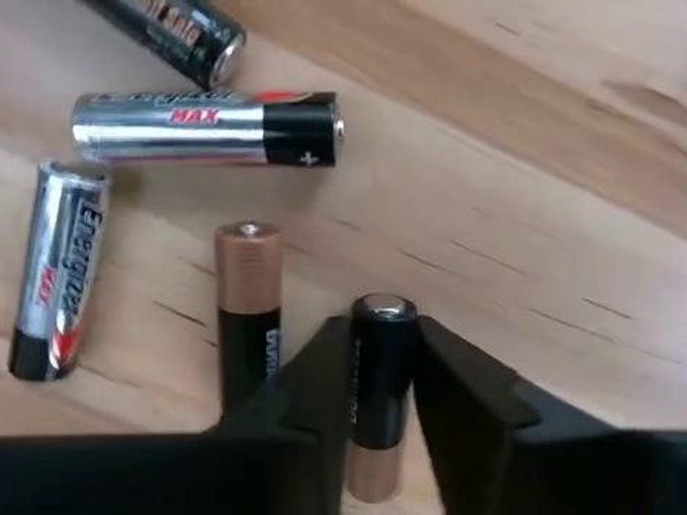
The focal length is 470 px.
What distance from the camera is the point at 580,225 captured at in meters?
0.09

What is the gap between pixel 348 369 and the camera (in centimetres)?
9.1

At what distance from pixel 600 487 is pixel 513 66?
64 mm

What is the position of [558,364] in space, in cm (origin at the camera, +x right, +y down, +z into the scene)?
(4.5, 2.2, 9.7)

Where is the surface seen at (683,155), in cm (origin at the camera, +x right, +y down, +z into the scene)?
(6.0, -1.8, 8.1)

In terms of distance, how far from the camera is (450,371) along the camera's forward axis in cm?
7.9

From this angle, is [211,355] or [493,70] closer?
[493,70]

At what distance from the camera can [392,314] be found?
89mm

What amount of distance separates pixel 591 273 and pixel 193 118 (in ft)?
0.26

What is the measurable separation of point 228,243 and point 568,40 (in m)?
0.07

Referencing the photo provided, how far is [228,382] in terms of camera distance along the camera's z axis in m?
0.09

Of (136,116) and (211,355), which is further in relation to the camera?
(211,355)

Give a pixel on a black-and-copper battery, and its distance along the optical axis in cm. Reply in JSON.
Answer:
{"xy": [381, 344], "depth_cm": 8.9}

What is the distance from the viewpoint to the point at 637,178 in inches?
3.27

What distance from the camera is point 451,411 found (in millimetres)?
78

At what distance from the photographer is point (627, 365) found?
0.10 metres
